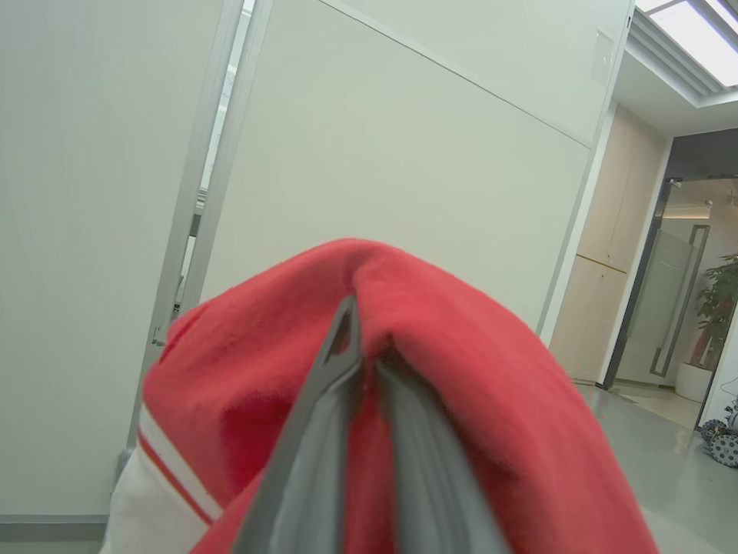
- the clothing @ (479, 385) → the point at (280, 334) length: 7.1 cm
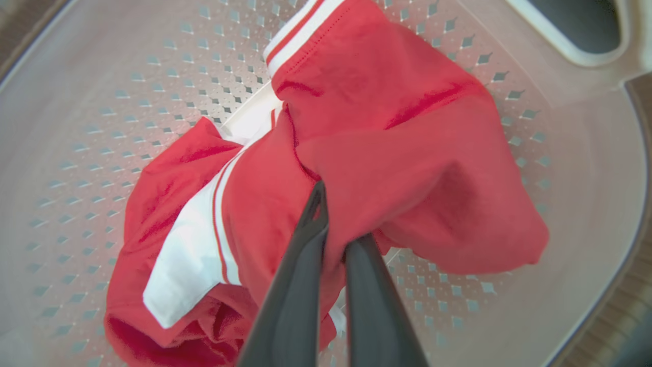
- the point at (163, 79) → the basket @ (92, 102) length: 3.4 cm
